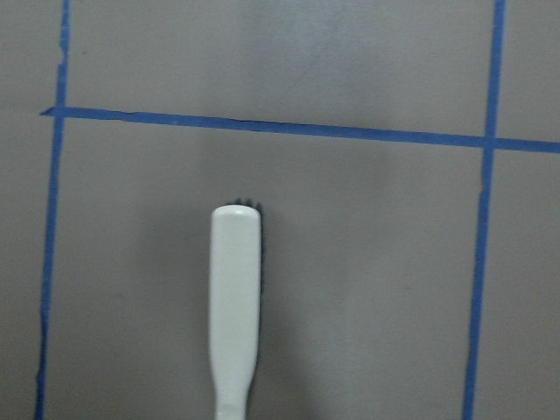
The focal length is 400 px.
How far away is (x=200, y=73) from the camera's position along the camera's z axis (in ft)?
1.256

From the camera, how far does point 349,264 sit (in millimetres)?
379

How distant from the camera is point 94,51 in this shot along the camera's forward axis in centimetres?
38.7

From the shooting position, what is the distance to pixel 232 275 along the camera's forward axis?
13.87 inches

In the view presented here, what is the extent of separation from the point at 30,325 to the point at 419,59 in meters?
0.450

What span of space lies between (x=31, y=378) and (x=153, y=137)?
264 millimetres

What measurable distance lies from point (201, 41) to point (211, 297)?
0.239m

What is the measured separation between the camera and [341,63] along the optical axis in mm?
377

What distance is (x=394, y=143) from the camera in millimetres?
375

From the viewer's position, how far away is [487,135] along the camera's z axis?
371 millimetres

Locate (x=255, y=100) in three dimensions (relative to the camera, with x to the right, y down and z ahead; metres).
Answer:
(-0.024, -0.102, 0.381)

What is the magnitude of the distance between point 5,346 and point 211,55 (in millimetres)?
346

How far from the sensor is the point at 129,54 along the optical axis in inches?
15.19

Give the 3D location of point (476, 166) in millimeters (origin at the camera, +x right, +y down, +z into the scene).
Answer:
(180, -39, 372)

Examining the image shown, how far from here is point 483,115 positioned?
37.1 centimetres

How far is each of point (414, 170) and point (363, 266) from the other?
10.1 cm

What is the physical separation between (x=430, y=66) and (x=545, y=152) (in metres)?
0.132

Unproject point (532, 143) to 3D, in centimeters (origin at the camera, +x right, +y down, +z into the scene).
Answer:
(23.0, -6.0, 37.0)
